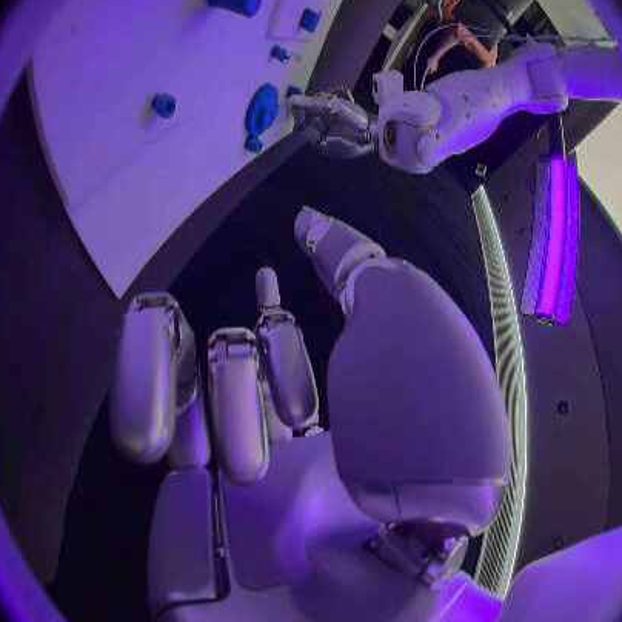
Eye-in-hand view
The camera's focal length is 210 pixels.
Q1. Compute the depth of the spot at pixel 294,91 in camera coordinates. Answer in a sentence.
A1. The spot at pixel 294,91 lies at roughly 26.3 centimeters from the camera.

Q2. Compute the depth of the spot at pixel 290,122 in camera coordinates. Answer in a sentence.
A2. The spot at pixel 290,122 lies at roughly 34.6 centimeters from the camera.

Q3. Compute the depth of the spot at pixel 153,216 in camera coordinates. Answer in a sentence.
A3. The spot at pixel 153,216 lies at roughly 16.9 centimeters from the camera.

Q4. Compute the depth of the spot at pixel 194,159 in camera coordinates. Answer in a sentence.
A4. The spot at pixel 194,159 lies at roughly 18.4 centimeters from the camera.

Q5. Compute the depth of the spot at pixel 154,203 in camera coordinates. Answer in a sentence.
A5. The spot at pixel 154,203 lies at roughly 16.3 centimeters from the camera.

